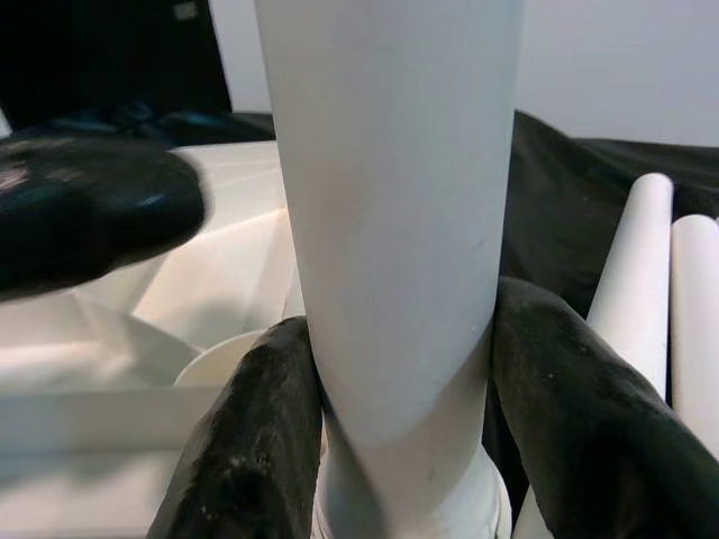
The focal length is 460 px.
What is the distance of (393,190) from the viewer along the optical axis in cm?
6.5

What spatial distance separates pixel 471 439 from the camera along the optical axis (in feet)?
0.290

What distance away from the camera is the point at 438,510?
0.299 feet

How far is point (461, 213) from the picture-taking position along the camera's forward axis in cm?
6.8

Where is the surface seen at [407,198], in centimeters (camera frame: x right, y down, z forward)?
(0.7, -0.9, 6.5)

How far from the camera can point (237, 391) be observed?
69 millimetres

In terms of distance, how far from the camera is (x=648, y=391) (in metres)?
0.063

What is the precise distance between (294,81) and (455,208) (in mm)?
29

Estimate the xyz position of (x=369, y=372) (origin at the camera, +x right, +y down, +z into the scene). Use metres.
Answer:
(0.001, 0.019, 0.077)

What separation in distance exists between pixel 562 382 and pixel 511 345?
0.014 metres

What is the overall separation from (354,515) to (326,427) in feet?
0.067

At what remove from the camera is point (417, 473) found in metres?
0.086

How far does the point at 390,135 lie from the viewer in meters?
0.062

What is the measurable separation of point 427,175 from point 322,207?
0.016m

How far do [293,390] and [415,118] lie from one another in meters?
0.046

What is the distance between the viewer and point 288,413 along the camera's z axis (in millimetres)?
69

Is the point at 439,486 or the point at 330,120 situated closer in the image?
the point at 330,120

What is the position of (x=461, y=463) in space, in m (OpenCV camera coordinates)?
(0.020, 0.039, 0.089)
